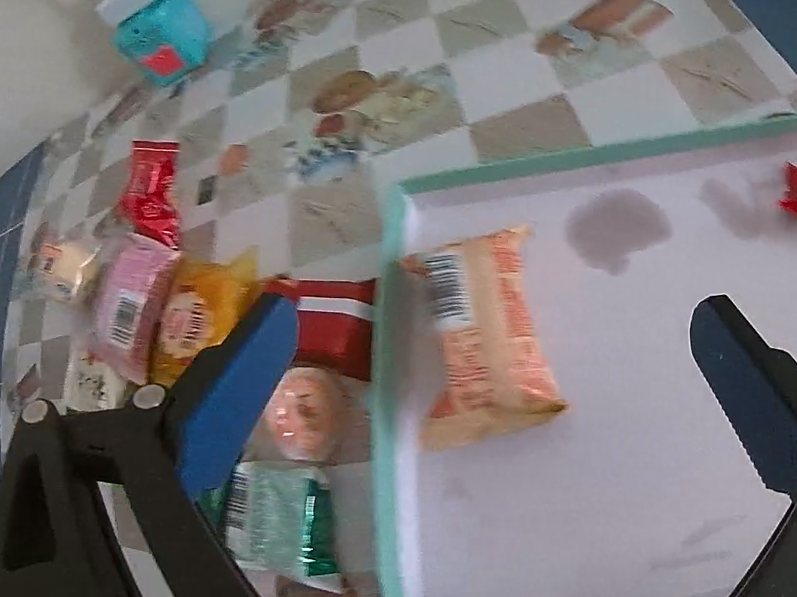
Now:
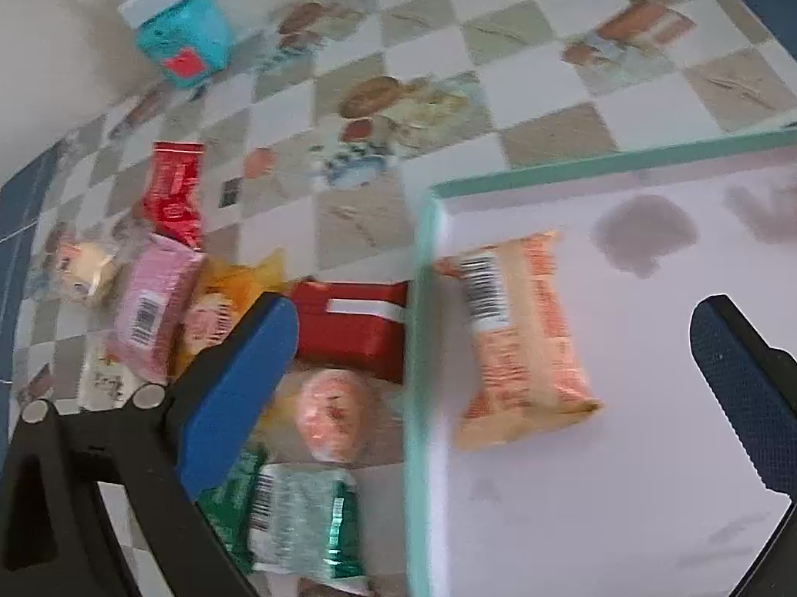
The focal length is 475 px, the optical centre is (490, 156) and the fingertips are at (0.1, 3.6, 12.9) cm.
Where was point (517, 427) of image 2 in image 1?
[483, 427]
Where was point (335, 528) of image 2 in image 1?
[308, 525]
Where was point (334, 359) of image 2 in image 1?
[305, 357]
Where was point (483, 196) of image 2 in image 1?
[452, 192]
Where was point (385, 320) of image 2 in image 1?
[354, 318]
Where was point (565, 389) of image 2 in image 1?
[530, 389]
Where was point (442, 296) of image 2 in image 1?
[408, 294]
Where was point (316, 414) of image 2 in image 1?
[286, 412]
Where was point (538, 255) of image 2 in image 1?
[504, 252]
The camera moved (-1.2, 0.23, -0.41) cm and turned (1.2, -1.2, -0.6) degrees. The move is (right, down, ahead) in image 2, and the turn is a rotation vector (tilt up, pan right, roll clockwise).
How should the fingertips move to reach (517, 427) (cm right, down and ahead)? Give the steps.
In image 1: (483, 427)
Lens distortion: too large to triangulate
Depth by eye: about 17.7 cm
Right of the camera: about 1.1 cm
Down from the camera: about 11.4 cm
From the fingertips = (right, down, depth) - fingertips = (1.1, 11.4, 17.7) - (0.1, 3.6, 12.9) = (1.0, 7.8, 4.8) cm
Is that point where the fingertips would close? no
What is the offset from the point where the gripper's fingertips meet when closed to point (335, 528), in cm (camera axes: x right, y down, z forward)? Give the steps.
In image 1: (308, 525)
Lens distortion: too large to triangulate
Depth by eye: about 16.3 cm
Right of the camera: about -7.3 cm
Down from the camera: about 17.4 cm
From the fingertips = (right, down, depth) - fingertips = (-7.3, 17.4, 16.3) - (0.1, 3.6, 12.9) = (-7.4, 13.8, 3.4) cm
Is that point where the fingertips would close? no
